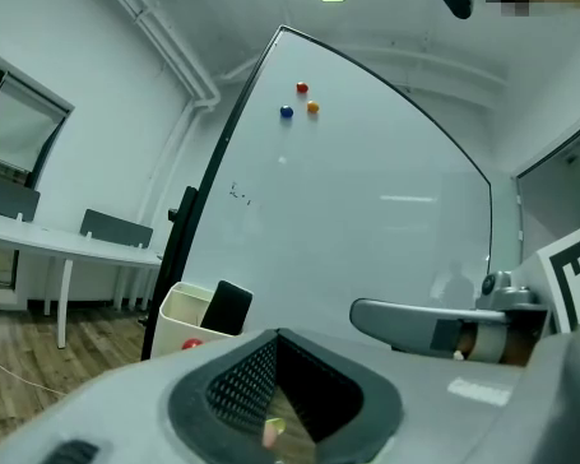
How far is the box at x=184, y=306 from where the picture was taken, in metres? 0.254 metres.
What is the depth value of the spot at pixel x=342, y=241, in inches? 16.0 inches.
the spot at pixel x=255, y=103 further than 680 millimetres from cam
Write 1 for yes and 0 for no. 0
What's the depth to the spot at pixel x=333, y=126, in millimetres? 426 millimetres.
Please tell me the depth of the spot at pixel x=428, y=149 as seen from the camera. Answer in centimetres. 55.0 centimetres.
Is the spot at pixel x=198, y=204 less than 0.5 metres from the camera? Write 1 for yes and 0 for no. 1
